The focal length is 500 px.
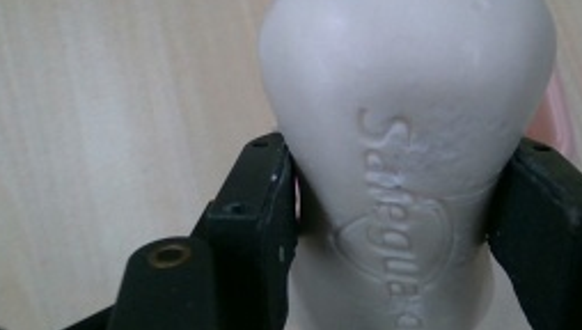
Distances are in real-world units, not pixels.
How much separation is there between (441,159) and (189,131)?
0.495ft

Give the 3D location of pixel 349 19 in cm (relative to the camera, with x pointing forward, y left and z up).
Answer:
(7.2, -0.9, 2.2)

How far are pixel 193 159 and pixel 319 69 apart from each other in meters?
0.14

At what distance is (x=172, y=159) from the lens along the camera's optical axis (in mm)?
209

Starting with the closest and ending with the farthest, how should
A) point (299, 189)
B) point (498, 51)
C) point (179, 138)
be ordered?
point (498, 51) → point (299, 189) → point (179, 138)

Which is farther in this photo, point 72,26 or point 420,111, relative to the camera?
point 72,26

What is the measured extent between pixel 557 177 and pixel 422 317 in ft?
0.11

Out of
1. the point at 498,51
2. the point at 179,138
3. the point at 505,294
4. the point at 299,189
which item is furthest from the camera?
the point at 179,138

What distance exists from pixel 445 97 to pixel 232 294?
4.1cm

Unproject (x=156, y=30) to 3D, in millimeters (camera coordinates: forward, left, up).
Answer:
(221, 58, 59)

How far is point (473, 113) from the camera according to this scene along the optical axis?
71 mm

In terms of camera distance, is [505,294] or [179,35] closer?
[505,294]

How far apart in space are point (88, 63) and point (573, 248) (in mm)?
207

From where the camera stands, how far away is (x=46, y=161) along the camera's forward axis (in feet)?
0.70

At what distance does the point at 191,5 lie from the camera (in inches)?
8.75

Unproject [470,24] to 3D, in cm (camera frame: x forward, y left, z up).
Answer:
(6.9, -2.6, 2.0)

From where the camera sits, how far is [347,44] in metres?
0.07

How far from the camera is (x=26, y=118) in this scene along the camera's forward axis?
21.7cm

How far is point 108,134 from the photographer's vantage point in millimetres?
213

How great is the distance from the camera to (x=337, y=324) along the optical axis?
91 millimetres

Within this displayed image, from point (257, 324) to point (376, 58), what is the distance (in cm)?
4.2

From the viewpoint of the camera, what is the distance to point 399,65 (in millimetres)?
70
